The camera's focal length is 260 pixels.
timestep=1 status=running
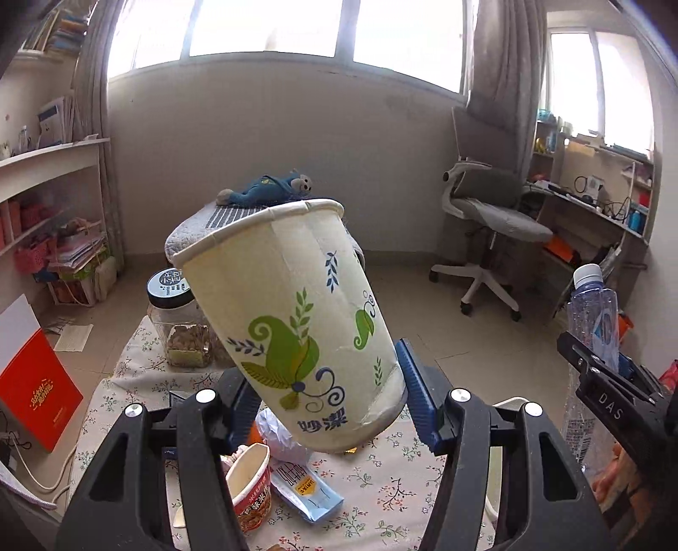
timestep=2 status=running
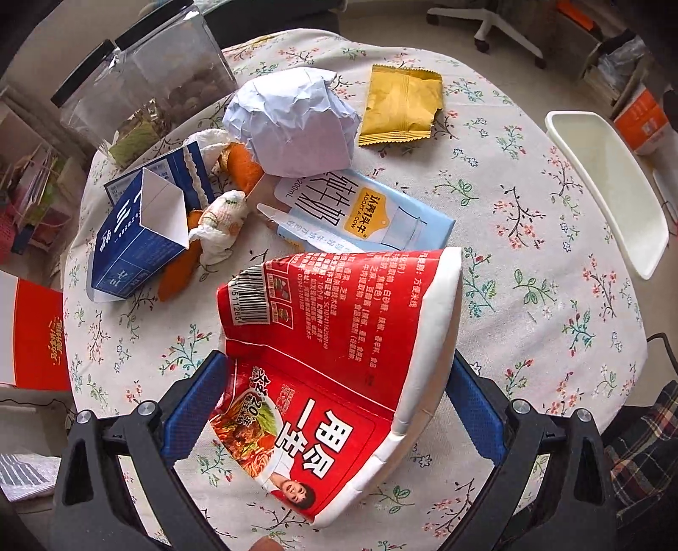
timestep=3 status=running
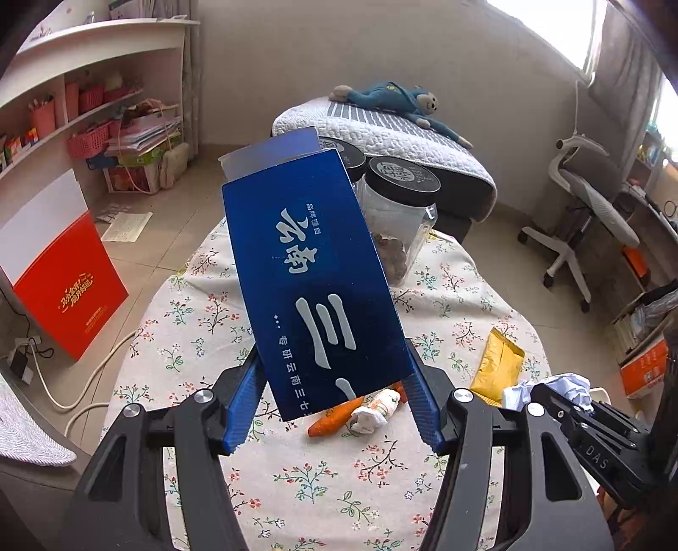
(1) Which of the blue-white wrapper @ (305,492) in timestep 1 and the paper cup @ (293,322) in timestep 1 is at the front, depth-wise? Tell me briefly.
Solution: The paper cup, by the look of it.
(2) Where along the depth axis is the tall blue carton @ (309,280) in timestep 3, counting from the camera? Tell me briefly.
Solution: 9.6 centimetres.
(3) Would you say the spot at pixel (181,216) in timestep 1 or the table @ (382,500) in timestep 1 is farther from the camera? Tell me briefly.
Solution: The spot at pixel (181,216) in timestep 1 lies farther out.
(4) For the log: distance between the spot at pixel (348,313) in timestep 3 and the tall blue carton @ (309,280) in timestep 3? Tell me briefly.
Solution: 1.9 centimetres or so.
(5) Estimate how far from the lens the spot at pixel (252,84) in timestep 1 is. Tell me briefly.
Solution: 89.8 centimetres.
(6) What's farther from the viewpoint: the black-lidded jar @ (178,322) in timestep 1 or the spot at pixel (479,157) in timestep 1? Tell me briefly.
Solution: The spot at pixel (479,157) in timestep 1 is farther.
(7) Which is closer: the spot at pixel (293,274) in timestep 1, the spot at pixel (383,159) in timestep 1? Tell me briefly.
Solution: Pretty sure it's the spot at pixel (293,274) in timestep 1.
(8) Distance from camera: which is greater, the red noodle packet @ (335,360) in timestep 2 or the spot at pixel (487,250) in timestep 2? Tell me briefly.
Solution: The spot at pixel (487,250) in timestep 2, I'd say.
